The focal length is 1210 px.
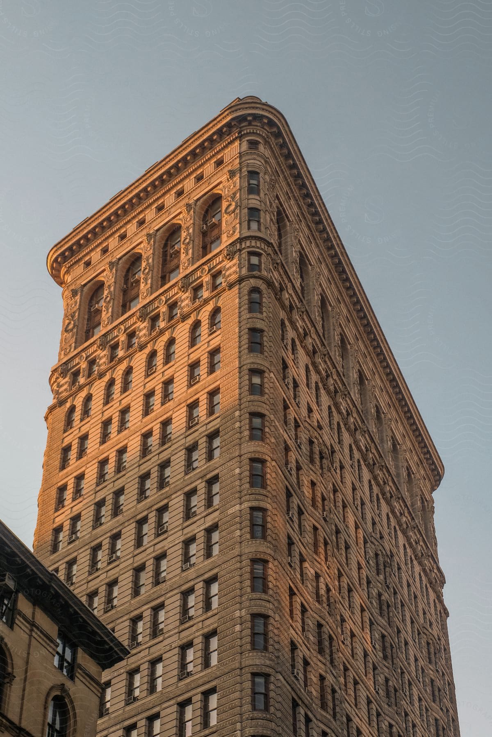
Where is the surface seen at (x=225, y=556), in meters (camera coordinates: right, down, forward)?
(-1.30, 12.06, 77.38)

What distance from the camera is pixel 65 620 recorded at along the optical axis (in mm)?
56562

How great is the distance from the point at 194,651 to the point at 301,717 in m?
7.75

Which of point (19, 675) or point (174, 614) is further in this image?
point (174, 614)

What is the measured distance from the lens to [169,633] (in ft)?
255

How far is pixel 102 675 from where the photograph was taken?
79.8 meters

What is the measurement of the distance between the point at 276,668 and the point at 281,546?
959 centimetres

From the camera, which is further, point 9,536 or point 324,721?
point 324,721

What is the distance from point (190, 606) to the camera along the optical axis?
7806 centimetres

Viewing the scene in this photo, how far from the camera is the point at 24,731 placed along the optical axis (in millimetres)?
50281

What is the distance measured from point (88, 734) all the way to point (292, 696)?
21214 millimetres

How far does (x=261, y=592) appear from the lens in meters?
75.0

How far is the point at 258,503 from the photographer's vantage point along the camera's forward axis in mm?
79250

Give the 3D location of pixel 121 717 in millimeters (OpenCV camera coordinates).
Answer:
(-7880, 22108, 76562)

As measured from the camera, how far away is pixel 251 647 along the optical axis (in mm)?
71812

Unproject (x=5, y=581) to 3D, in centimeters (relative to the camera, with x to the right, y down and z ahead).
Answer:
(-1049, 929, 5275)

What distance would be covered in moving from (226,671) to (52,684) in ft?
64.0

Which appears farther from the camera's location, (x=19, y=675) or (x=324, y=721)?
(x=324, y=721)

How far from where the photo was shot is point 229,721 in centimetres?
6888

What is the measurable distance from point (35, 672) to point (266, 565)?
25.9m

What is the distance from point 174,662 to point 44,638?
74.0 feet
